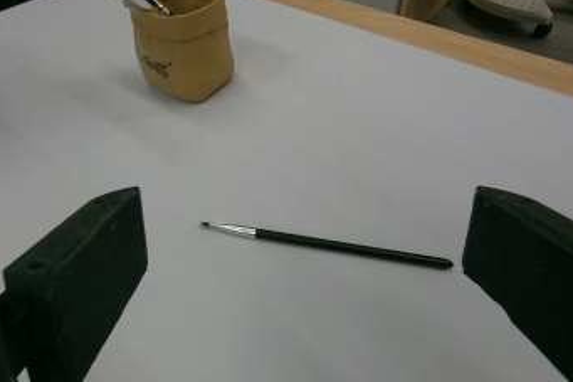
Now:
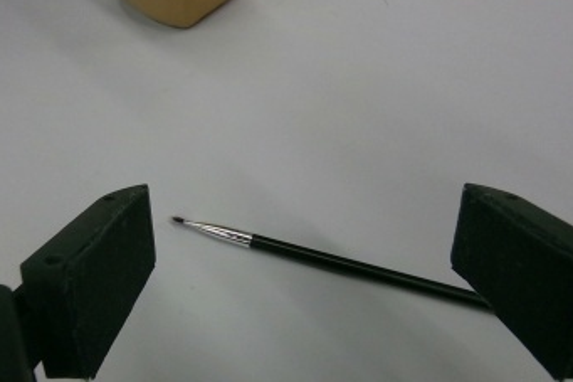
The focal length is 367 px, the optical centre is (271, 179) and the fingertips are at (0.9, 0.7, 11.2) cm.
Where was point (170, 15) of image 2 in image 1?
[187, 94]
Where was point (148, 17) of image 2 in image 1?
[171, 97]
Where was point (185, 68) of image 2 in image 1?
[201, 128]
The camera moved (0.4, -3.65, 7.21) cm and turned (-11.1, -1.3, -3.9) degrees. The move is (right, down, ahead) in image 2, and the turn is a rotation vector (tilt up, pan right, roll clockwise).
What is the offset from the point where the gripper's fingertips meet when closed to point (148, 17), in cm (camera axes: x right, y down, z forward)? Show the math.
Match in image 1: (171, 97)
Lens distortion: small
With the camera's turn undone = (171, 97) rotated by (11.1, 1.3, 3.9) degrees = (182, 12)
Shift in x = 182 − 148 = 34 px
Pixels from centre = 182 − 271 = -89 px
Depth = (focal length × move right − pixels from centre × move ahead) / shift = (367 × 0.4 − (-89) × 7.21) / 34 = (146.8 − (-641.69)) / 34 = 788.49 / 34 = 23.2 cm
Right of the camera = (x − centre x) × depth / focal length = (148 − 271) × 23.2 / 367 = -7.8 cm
Down from the camera = (y − centre y) × depth / focal length = (17 − 179) × 23.2 / 367 = -10.2 cm
From the fingertips = (right, down, depth) − fingertips = (-7.8, -10.2, 23.2) − (0.9, 0.7, 11.2) = (-8.7, -10.9, 12.0) cm
Between the fingers? no
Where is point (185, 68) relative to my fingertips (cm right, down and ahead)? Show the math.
Match in image 1: (201, 128)
Lens distortion: small
With the camera's turn undone = (201, 128) rotated by (11.1, 1.3, 3.9) degrees = (213, 48)
Shift in x = 213 − 185 = 28 px
Pixels from centre = 213 − 271 = -58 px
Depth = (focal length × move right − pixels from centre × move ahead) / shift = (367 × 0.4 − (-58) × 7.21) / 28 = (146.8 − (-418.18)) / 28 = 564.98 / 28 = 20.2 cm
Right of the camera = (x − centre x) × depth / focal length = (185 − 271) × 20.2 / 367 = -4.7 cm
Down from the camera = (y − centre y) × depth / focal length = (68 − 179) × 20.2 / 367 = -6.1 cm
From the fingertips = (right, down, depth) − fingertips = (-4.7, -6.1, 20.2) − (0.9, 0.7, 11.2) = (-5.6, -6.8, 9.0) cm
Between the fingers? no
